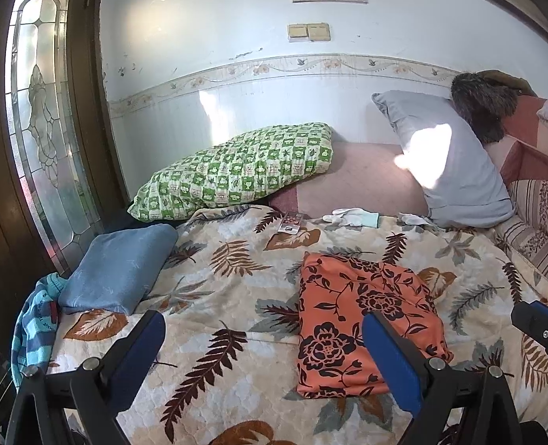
[INFO] the spot at pixel (x=407, y=326) distance to camera: 297 mm
[INFO] the spot at pixel (x=421, y=89)-the spot at pixel (x=335, y=404) closer to camera: the spot at pixel (x=335, y=404)
[INFO] camera depth of the spot at pixel (x=264, y=221): 747 mm
[INFO] the spot at pixel (x=274, y=87) distance to camera: 920 mm
[INFO] the spot at pixel (x=258, y=418) depth from viewpoint: 238 mm
[INFO] camera range to the spot at pixel (x=405, y=258): 538 mm
